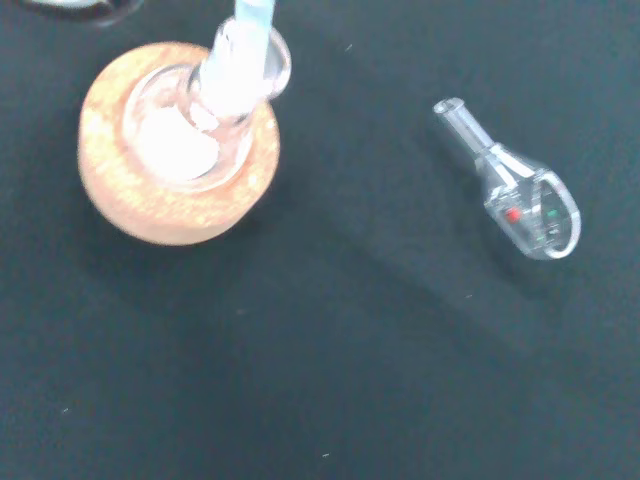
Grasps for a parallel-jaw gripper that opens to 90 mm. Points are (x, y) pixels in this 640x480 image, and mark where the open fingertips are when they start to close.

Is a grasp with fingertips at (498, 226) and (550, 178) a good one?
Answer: Yes

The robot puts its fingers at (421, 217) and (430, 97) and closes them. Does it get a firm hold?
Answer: No

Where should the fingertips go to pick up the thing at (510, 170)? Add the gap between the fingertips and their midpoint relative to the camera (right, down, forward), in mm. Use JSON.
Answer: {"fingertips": [[490, 229], [528, 148]], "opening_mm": 60, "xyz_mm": [104, -30, 342]}

